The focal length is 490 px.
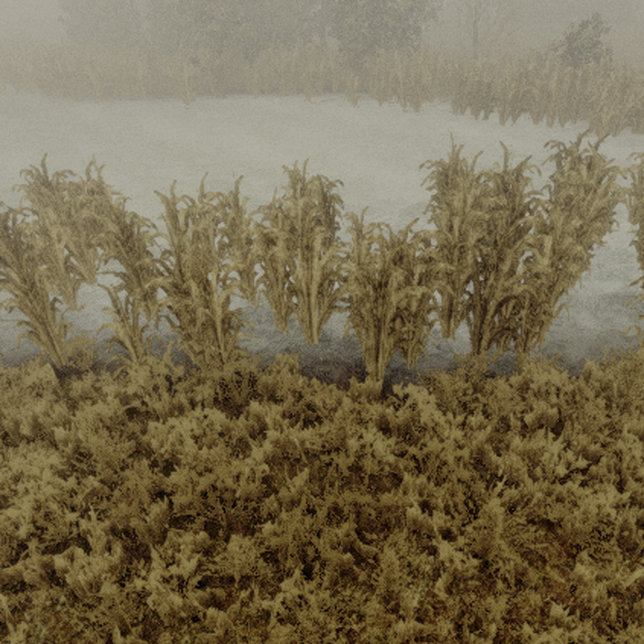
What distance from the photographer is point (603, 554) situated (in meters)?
4.21

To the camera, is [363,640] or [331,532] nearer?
[363,640]

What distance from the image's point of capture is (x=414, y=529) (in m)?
4.56

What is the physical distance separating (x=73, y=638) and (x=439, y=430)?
12.2ft

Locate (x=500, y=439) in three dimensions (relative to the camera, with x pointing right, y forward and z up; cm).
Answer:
(205, 539, -135)

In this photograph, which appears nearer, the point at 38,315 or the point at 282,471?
the point at 282,471

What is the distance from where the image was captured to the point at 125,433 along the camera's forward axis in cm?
559

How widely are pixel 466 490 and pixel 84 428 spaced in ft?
13.7

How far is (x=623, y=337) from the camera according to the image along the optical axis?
6.85m

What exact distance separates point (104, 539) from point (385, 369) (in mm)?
3807

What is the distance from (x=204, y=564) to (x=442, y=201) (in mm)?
7442

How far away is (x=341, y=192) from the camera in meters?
12.5

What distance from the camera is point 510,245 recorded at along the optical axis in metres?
7.35

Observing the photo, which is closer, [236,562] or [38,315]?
[236,562]

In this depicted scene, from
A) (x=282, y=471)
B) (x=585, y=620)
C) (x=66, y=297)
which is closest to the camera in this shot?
(x=585, y=620)

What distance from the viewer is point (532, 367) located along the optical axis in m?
5.81

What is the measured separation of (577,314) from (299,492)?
5.33 meters

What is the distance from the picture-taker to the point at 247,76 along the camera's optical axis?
22878mm

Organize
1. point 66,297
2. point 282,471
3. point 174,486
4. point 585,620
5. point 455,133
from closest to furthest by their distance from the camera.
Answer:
point 585,620
point 174,486
point 282,471
point 66,297
point 455,133

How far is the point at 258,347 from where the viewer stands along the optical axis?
7207mm

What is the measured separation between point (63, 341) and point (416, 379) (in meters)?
4.84

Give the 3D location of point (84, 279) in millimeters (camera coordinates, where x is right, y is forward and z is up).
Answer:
(-3839, 8237, 674)

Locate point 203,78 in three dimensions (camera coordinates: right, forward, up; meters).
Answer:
(-5.41, 23.50, 11.24)
